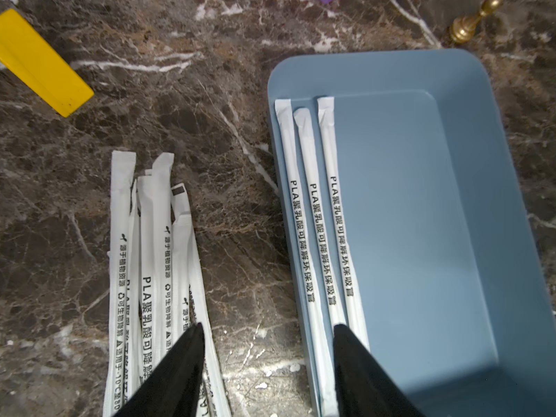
Query: Align with the storage box near column 440, row 217: left or right?
Result: Right
Query: How much farther forward along the tool axis is the storage box near column 440, row 217 than the fingertips?
Result: 120 mm
